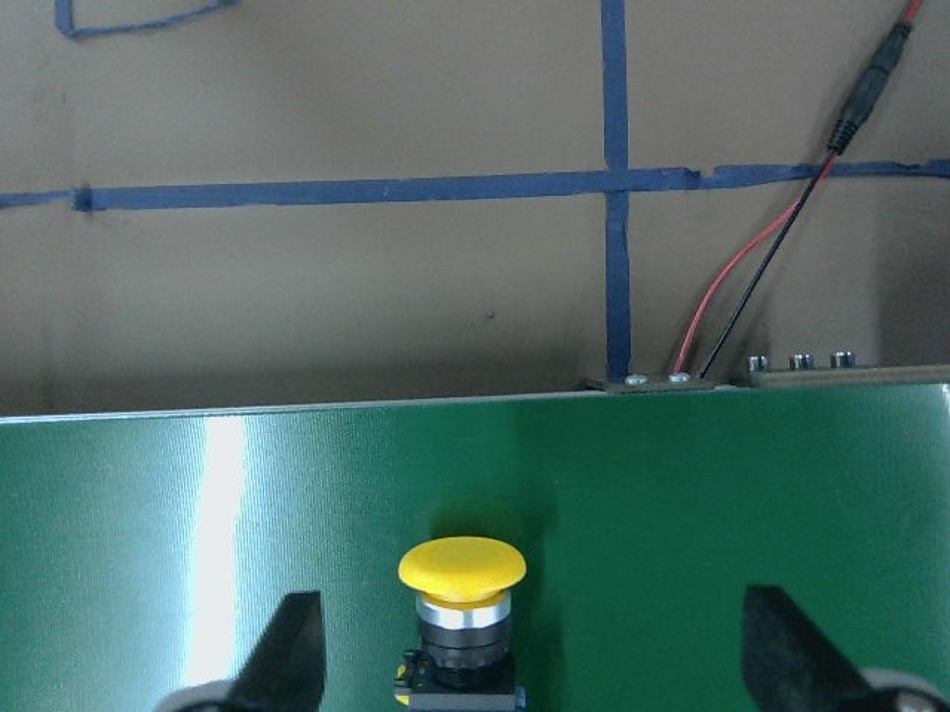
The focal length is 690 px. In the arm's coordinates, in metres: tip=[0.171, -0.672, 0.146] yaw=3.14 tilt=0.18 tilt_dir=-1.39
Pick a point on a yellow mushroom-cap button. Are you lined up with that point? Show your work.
Yellow mushroom-cap button: at (460, 570)
Going straight down, the gripper lands at: (522, 542)
Gap right in the image ≈ -0.020 m
Gap up in the image ≈ -0.005 m
Image right, in the arm's axes = (cos(yaw), sin(yaw)) = (cos(3.14), sin(3.14)) = (-1.000, 0.002)
Image up, in the arm's axes = (-sin(yaw), cos(yaw)) = (-0.002, -1.000)
Move = gap right × image right + gap up × image up = -0.020 × (-1.000, 0.002) + (-0.005) × (-0.002, -1.000) = (0.020, 0.005) m
Goal = tip + move = (0.171, -0.672) + (0.020, 0.005) = (0.191, -0.667) m
Length of the move = √(0.020² + 0.005²) = 0.021 m
Lined up (within 0.02 m)? 0.021 ≥ 0.02, so no
